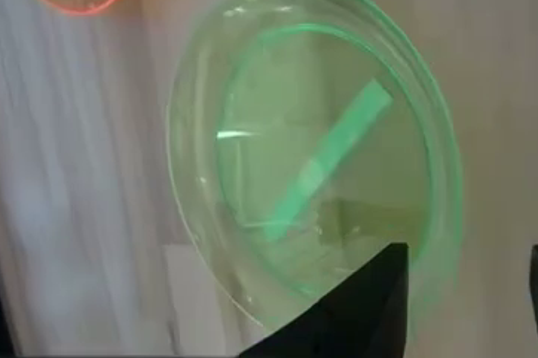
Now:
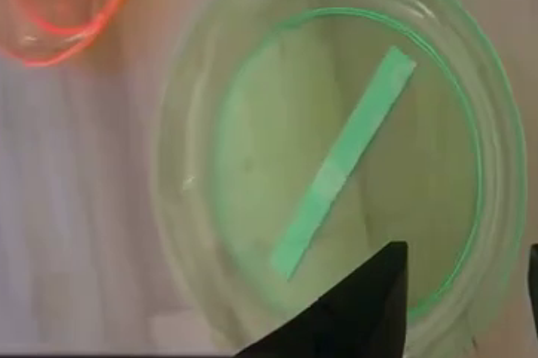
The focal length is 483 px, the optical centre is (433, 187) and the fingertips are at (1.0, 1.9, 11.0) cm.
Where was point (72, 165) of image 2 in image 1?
[99, 105]
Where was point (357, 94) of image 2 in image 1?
[339, 111]
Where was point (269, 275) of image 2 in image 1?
[261, 238]
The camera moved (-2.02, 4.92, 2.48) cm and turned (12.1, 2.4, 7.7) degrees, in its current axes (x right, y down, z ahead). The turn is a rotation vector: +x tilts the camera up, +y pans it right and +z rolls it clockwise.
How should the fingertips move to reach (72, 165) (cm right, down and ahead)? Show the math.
Match in image 1: (99, 105)
Lens distortion: small
Without the rotation = (99, 105) rotated by (-12.1, -2.4, -7.7) degrees = (68, 255)
Parallax in y = 255 - 165 = 90 px
Pixels from centre = 255 - 187 = 68 px
Depth = (focal length * move down - pixels from centre * move ahead) / parallax = (483 * 4.92 - 68 * 2.48) / 90 = (2376.36 - 168.64) / 90 = 2207.72 / 90 = 24.5 cm
Right of the camera ~ -18.5 cm
Down from the camera ~ -1.1 cm
Offset = (right, down, depth) - fingertips = (-18.5, -1.1, 24.5) - (1.0, 1.9, 11.0) = (-19.5, -3.0, 13.5) cm
Between the fingers? no
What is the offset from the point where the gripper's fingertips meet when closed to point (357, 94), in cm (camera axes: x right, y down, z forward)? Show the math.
Match in image 1: (339, 111)
Lens distortion: small
Without the rotation = (339, 111) rotated by (-12.1, -2.4, -7.7) degrees = (316, 228)
Parallax in y = 228 - 94 = 134 px
Pixels from centre = 228 - 187 = 41 px
Depth = (focal length * move down - pixels from centre * move ahead) / parallax = (483 * 4.92 - 41 * 2.48) / 134 = (2376.36 - 101.68) / 134 = 2274.68 / 134 = 17.0 cm
Right of the camera = (x - centre x) * depth / focal length = (357 - 433) * 17.0 / 483 = -2.7 cm
Down from the camera = (y - centre y) * depth / focal length = (94 - 187) * 17.0 / 483 = -3.3 cm
Offset = (right, down, depth) - fingertips = (-2.7, -3.3, 17.0) - (1.0, 1.9, 11.0) = (-3.7, -5.2, 6.0) cm
Between the fingers? no
